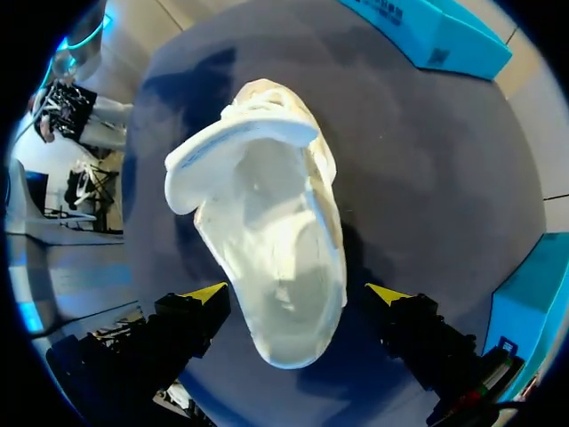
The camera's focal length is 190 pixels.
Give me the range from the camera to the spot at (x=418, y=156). 19.5 centimetres
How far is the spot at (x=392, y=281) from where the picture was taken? 19.4 centimetres
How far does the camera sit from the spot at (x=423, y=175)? 19.4 centimetres
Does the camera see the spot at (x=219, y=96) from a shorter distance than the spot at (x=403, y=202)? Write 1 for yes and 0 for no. 0
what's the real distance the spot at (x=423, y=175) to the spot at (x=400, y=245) 9.5 centimetres
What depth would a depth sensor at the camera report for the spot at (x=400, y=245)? 19.5 centimetres
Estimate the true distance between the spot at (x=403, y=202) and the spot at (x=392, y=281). 9.5 centimetres
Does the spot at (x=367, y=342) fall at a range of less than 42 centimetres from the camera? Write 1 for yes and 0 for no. 1
